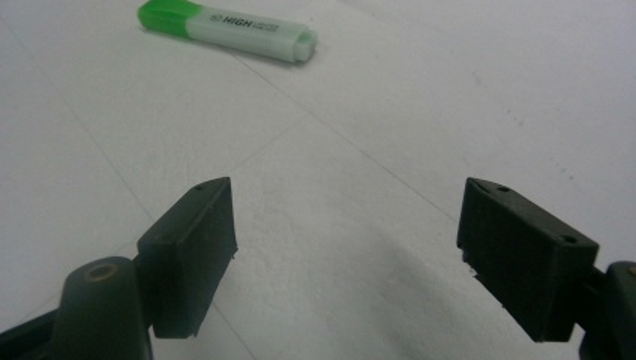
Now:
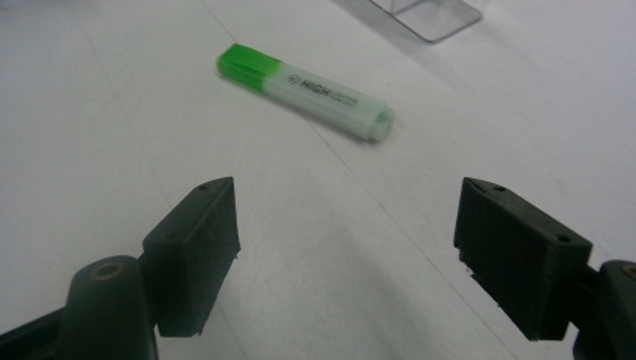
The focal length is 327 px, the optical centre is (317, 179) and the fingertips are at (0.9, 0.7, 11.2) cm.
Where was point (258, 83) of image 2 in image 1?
[182, 28]
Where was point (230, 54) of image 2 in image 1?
[150, 4]
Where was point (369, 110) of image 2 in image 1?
[291, 32]
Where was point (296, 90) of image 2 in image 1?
[219, 26]
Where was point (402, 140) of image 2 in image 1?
[328, 60]
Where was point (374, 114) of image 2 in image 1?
[295, 35]
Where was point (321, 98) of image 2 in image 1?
[244, 29]
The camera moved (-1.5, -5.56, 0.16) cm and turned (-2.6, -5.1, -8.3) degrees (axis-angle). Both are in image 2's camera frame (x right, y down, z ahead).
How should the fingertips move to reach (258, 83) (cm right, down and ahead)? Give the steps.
In image 1: (182, 28)
Lens distortion: small
With the camera's turn undone = (182, 28) rotated by (2.6, 5.1, 8.3) degrees = (236, -1)
Parallax in y = -1 − 83 = -84 px
Pixels from centre = -1 − 179 = -180 px
Depth = (focal length × move down − pixels from centre × move ahead) / parallax = (327 × (-5.56) − (-180) × 0.16) / (-84) = (-1818.12 − (-28.8)) / (-84) = -1789.32 / (-84) = 21.3 cm
Right of the camera = (x − centre x) × depth / focal length = (258 − 317) × 21.3 / 327 = -3.8 cm
Down from the camera = (y − centre y) × depth / focal length = (83 − 179) × 21.3 / 327 = -6.3 cm
Offset = (right, down, depth) − fingertips = (-3.8, -6.3, 21.3) − (0.9, 0.7, 11.2) = (-4.7, -7.0, 10.1) cm
Would the fingertips close on that exact spot? no
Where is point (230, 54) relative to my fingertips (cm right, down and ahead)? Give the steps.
In image 1: (150, 4)
Lens distortion: small
With the camera's turn undone = (150, 4) rotated by (2.6, 5.1, 8.3) degrees = (208, -29)
Parallax in y = -29 − 54 = -83 px
Pixels from centre = -29 − 179 = -208 px
Depth = (focal length × move down − pixels from centre × move ahead) / parallax = (327 × (-5.56) − (-208) × 0.16) / (-83) = (-1818.12 − (-33.28)) / (-83) = -1784.84 / (-83) = 21.5 cm
Right of the camera = (x − centre x) × depth / focal length = (230 − 317) × 21.5 / 327 = -5.7 cm
Down from the camera = (y − centre y) × depth / focal length = (54 − 179) × 21.5 / 327 = -8.2 cm
Offset = (right, down, depth) − fingertips = (-5.7, -8.2, 21.5) − (0.9, 0.7, 11.2) = (-6.6, -8.9, 10.3) cm
Would the fingertips close on that exact spot? no
